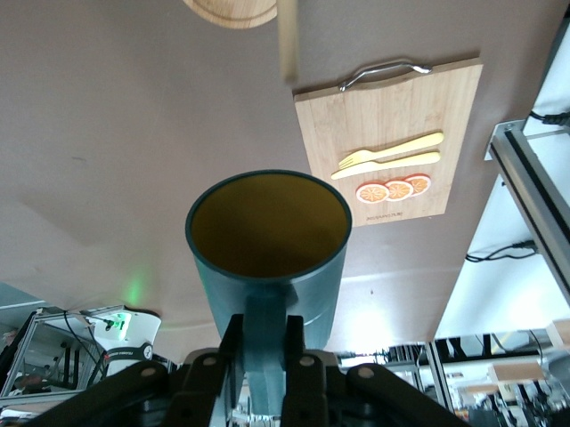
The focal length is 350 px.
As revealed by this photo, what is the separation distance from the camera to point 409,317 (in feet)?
4.09

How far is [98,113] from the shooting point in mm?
478

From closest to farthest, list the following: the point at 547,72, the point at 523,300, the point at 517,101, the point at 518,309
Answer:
the point at 547,72, the point at 517,101, the point at 523,300, the point at 518,309

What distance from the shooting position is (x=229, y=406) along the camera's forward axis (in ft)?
0.40

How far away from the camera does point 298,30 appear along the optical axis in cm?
39.8

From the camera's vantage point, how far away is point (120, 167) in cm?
56.7

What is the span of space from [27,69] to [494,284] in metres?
1.20

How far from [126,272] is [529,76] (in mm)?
903

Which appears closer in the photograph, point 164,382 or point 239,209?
point 164,382

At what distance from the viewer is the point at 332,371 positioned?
0.392 ft

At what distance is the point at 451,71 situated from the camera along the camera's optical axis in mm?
429

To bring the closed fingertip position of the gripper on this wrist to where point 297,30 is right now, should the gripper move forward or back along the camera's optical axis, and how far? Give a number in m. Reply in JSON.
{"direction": "forward", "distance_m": 0.233}

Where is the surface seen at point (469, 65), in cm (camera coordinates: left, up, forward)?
(-22.7, 19.0, 42.6)

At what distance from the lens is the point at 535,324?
140.6 centimetres

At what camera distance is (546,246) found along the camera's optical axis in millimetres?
428

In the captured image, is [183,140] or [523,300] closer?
[183,140]

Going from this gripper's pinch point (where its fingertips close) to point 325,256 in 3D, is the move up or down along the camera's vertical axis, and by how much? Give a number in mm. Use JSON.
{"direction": "up", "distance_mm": 40}

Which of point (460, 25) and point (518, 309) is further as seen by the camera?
point (518, 309)

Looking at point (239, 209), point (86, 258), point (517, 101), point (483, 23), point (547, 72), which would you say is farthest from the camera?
point (86, 258)

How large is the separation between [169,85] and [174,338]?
3.724 ft

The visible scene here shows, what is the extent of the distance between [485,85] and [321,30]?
0.797 feet

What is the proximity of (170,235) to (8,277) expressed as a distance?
0.48 meters

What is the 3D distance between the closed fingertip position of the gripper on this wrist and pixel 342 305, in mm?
1004

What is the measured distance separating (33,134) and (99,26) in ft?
0.73

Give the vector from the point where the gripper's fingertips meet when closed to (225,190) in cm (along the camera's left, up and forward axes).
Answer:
(2.4, 7.7, 2.9)

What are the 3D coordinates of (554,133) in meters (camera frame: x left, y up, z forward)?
(-0.433, 0.136, 0.555)

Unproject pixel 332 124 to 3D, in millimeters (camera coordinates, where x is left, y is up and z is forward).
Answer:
(-64, 133, 491)
